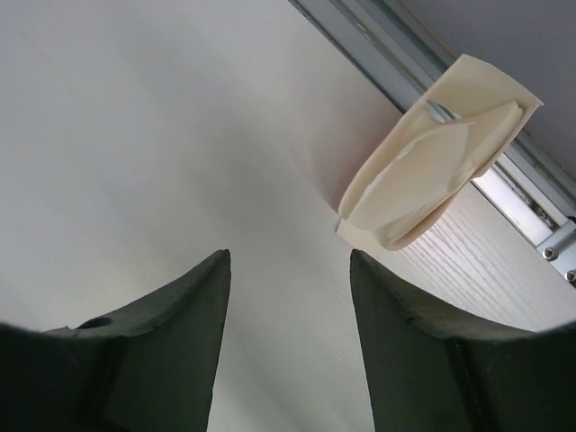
**How far is it from the surface at [240, 224] over to the metal rail at [360, 26]? Answer in mm. No need to be exact.**
~230 mm

**How far is it from the coffee filter at [409, 184] over to the folded cream sleeve at [472, 85]? Answer in mm. No need to be exact.**
~75 mm

**How far is it from the surface at [292, 315] over to the surface at [201, 198]? Answer in mm. No need to be exact.**
~152 mm

**How far is it from the surface at [558, 274] over to the surface at [202, 134]? Answer in mm. No need to be exact.**
~367 mm

**How far is it from the surface at [175, 95] over to the surface at [153, 367]? Answer in mm. No need to be exact.**
~341 mm

**Tell me how far into the scene the coffee filter at [409, 184] sits, measured from the camera. Answer in mm. No need to be exact.**
~253 mm

**Tell me how far into the scene the folded cream sleeve at [472, 85] sits, measured from the camera. Answer in mm. No need to be exact.**
~229 mm

